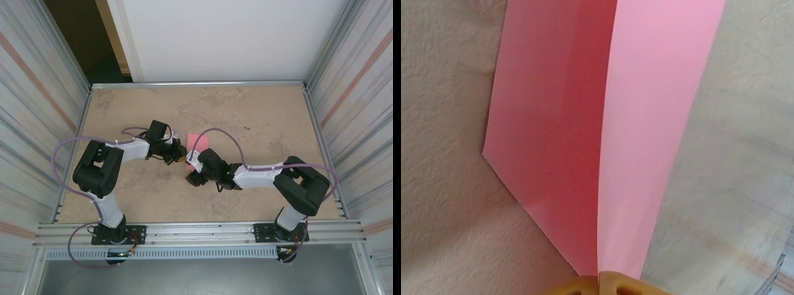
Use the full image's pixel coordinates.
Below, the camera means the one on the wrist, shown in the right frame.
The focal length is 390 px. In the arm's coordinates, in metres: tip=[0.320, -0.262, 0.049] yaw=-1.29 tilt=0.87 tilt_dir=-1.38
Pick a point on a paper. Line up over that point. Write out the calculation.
Paper: at (617, 93)
Going straight down, the gripper lands at: (510, 229)
Error right in the image ≈ 0.024 m
Error up in the image ≈ 0.040 m
Image right, in the arm's axes = (cos(yaw), sin(yaw)) = (cos(-1.29), sin(-1.29)) = (0.277, -0.961)
Image up, in the arm's axes = (-sin(yaw), cos(yaw)) = (0.961, 0.277)
Move = error right × image right + error up × image up = 0.024 × (0.277, -0.961) + 0.040 × (0.961, 0.277) = (0.045, -0.012) m
New position = tip + move = (0.320, -0.262) + (0.045, -0.012) = (0.365, -0.274) m
Distance to move = √(0.045² + (-0.012)²) = 0.047 m
Already lined up (within 0.02 m)? 0.047 ≥ 0.02, so no
